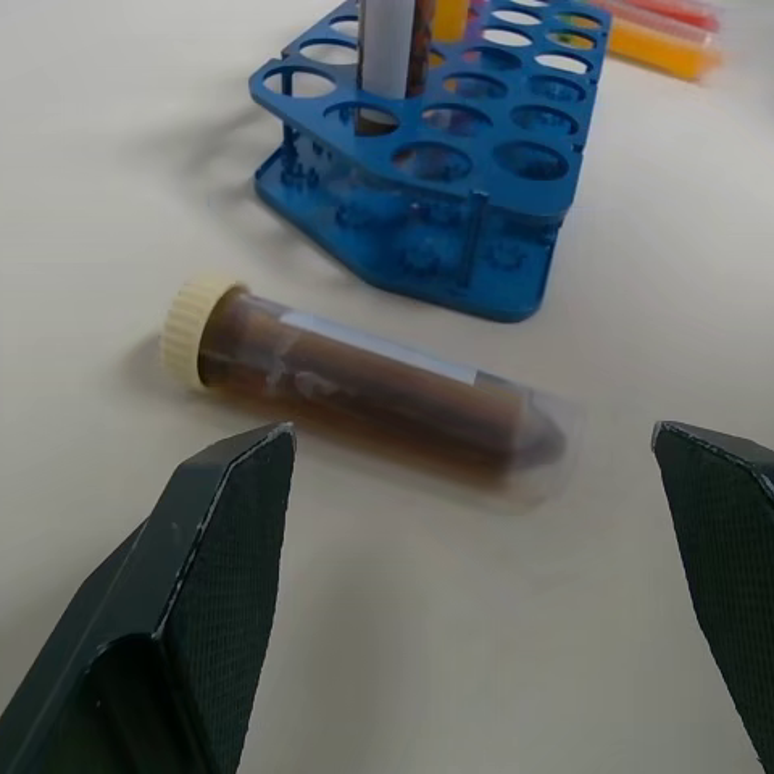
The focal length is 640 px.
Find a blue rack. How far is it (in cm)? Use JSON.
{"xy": [442, 208], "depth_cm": 22.7}
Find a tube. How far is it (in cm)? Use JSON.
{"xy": [453, 418], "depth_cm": 17.0}
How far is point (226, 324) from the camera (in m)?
0.178
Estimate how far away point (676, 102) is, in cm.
39.1
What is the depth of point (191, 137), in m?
0.290
